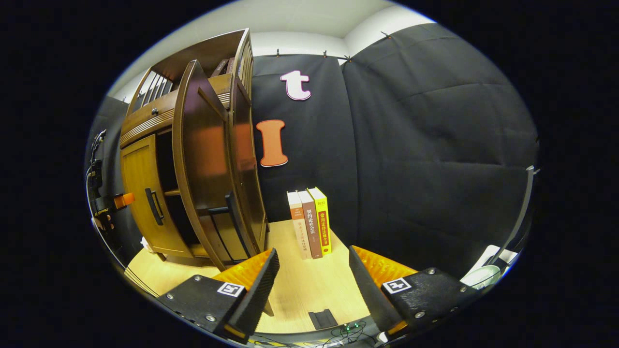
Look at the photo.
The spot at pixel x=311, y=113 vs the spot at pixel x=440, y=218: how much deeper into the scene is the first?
29.6cm
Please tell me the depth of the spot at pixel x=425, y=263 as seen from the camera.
41.6cm
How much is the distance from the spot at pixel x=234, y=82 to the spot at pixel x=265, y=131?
43.7cm
